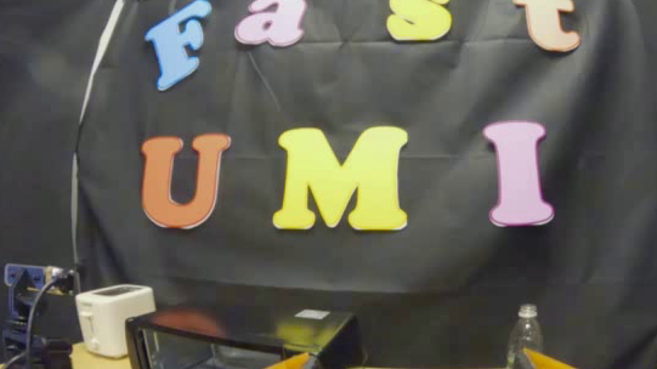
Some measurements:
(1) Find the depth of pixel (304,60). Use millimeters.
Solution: approximately 1094 millimeters
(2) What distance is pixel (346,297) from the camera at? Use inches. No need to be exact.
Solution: approximately 37 inches
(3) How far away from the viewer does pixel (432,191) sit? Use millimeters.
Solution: approximately 937 millimeters
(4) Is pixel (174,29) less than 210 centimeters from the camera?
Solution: yes
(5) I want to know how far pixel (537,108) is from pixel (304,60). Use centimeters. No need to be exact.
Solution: approximately 68 centimeters
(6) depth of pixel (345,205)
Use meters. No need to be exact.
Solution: approximately 1.00 meters
